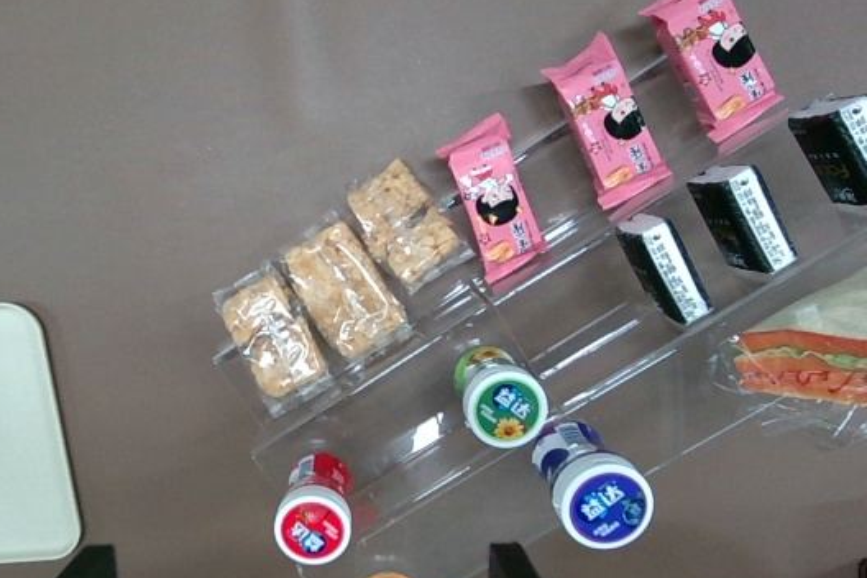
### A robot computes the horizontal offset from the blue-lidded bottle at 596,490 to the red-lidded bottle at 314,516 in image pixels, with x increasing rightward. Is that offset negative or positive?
Negative

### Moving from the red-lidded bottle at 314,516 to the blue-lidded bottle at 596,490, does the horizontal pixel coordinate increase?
Yes

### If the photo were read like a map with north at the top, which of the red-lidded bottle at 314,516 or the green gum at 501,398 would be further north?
The green gum

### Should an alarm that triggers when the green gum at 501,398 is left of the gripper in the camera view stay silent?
Yes

